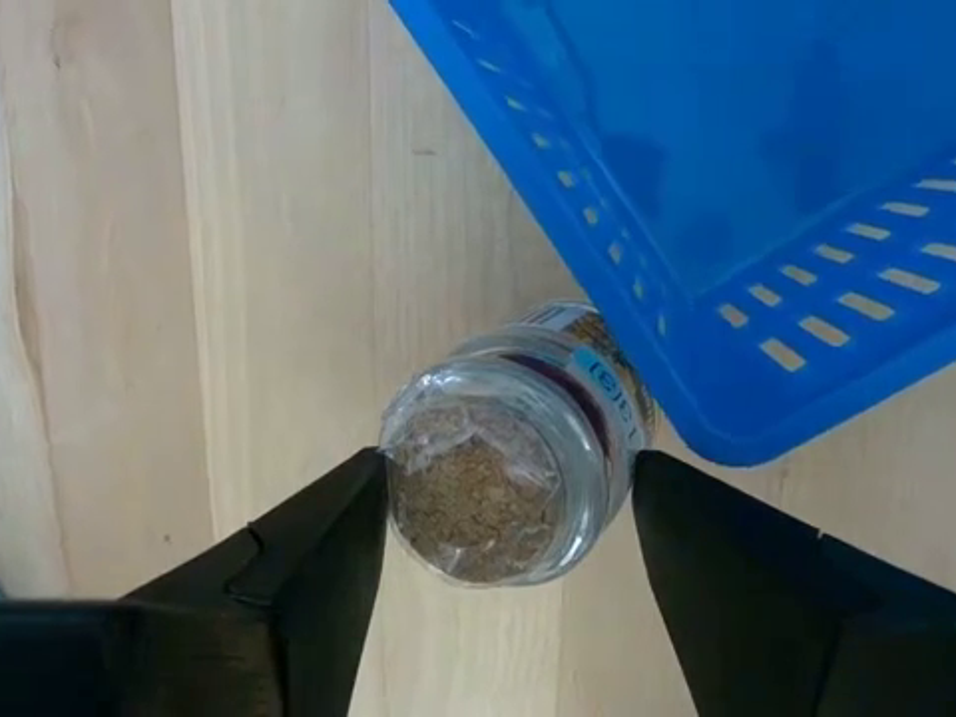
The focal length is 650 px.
How far past the fingertips, in the pointing direction, is the blue tray at (843, 180), in cm? Number only.
4.1
Estimate the gripper-frame move that brings the fingertips to the small spice jar at (502, 469). Measure in cm.
0.2 left, 0.9 up and 1.4 back
how far should the hand go to the side and up or down to be in front of the blue tray at (843, 180)
Measure in cm.
7.1 right and 4.6 up
